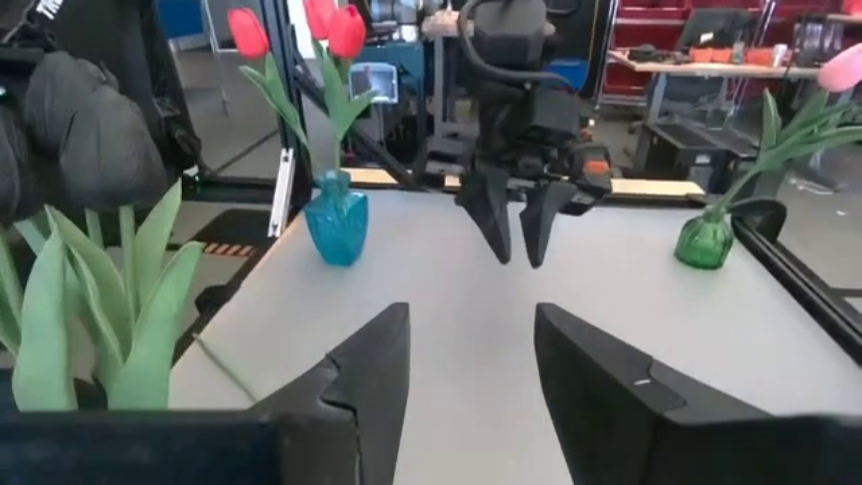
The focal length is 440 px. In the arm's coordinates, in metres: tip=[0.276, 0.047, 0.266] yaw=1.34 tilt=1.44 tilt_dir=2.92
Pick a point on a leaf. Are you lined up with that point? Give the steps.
Leaf: pixel (139, 390)
Going straight down, the gripper lands: below the picture
Gap right in the picture ≈ -0.124 m
Gap up in the picture ≈ 0.030 m
Picture right, in the arm's axes = (cos(yaw), sin(yaw)) = (cos(1.34), sin(1.34)) = (0.229, 0.973)
Picture up, in the arm's axes = (-sin(yaw), cos(yaw)) = (-0.973, 0.229)
Move = gap right × picture right + gap up × picture up = -0.124 × (0.229, 0.973) + 0.030 × (-0.973, 0.229) = (-0.058, -0.114) m
Goal = tip + move = (0.276, 0.047) + (-0.058, -0.114) = (0.218, -0.067) m
Distance to move = √((-0.058)² + (-0.114)²) = 0.128 m
Lined up (within 0.02 m)? 0.128 ≥ 0.02, so no
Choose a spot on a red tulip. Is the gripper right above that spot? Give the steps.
Red tulip: pixel (348, 24)
Going straight down, the gripper lands: below the picture
Gap right in the picture ≈ -0.091 m
Gap up in the picture ≈ 0.374 m
Picture right, in the arm's axes = (cos(yaw), sin(yaw)) = (cos(1.34), sin(1.34)) = (0.229, 0.973)
Picture up, in the arm's axes = (-sin(yaw), cos(yaw)) = (-0.973, 0.229)
Move = gap right × picture right + gap up × picture up = -0.091 × (0.229, 0.973) + 0.374 × (-0.973, 0.229) = (-0.385, -0.003) m
Goal = tip + move = (0.276, 0.047) + (-0.385, -0.003) = (-0.109, 0.044) m
Distance to move = √((-0.385)² + (-0.003)²) = 0.385 m
Lined up (within 0.02 m)? 0.385 ≥ 0.02, so no
